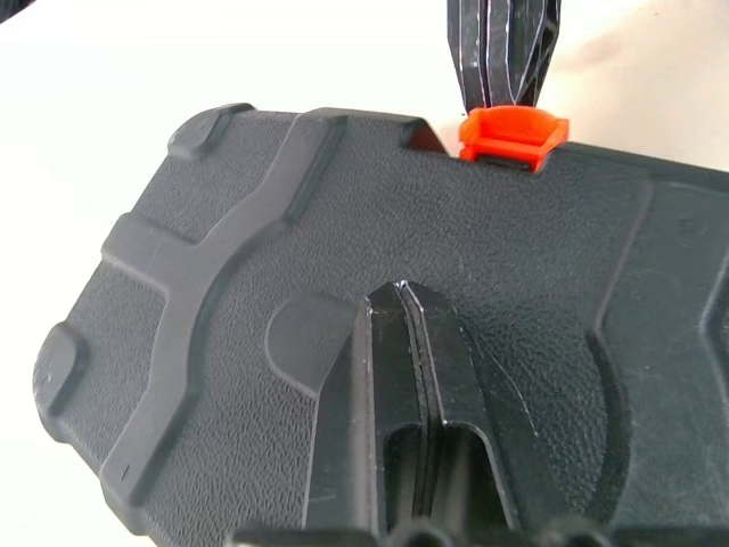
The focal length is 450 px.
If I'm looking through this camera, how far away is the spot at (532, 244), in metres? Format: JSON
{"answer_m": 0.101}
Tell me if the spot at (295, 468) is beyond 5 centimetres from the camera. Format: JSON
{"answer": true}
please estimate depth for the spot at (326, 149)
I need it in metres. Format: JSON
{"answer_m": 0.129}
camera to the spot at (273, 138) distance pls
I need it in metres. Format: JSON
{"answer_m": 0.147}
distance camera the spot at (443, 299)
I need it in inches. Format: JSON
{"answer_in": 3.6}
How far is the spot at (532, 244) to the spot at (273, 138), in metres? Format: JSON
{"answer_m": 0.090}
